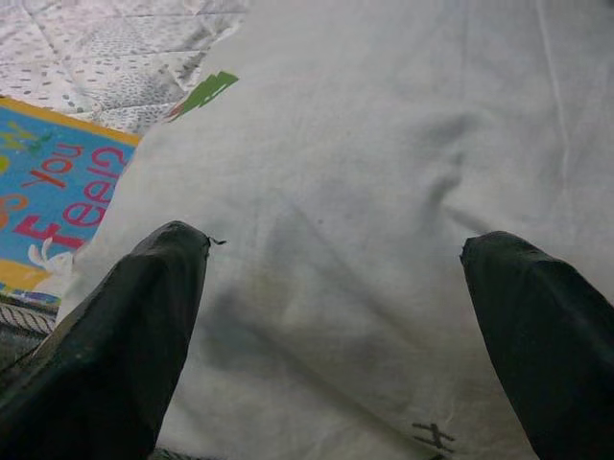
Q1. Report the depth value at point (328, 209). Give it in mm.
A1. Roughly 150 millimeters.

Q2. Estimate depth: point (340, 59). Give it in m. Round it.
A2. The depth is 0.19 meters.

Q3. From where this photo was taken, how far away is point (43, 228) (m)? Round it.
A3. Roughly 0.27 meters from the viewpoint.

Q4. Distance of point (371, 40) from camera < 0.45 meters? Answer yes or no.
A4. Yes

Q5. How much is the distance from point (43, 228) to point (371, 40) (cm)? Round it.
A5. Around 25 centimeters, point to point.

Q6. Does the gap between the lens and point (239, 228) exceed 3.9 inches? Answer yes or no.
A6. Yes

